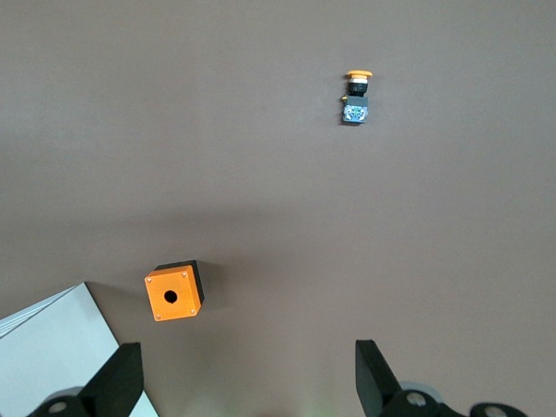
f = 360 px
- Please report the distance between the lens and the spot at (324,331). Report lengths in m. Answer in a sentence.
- Seen from the camera, the spot at (324,331) lies at a depth of 0.656 meters.
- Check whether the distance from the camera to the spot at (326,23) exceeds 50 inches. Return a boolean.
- False
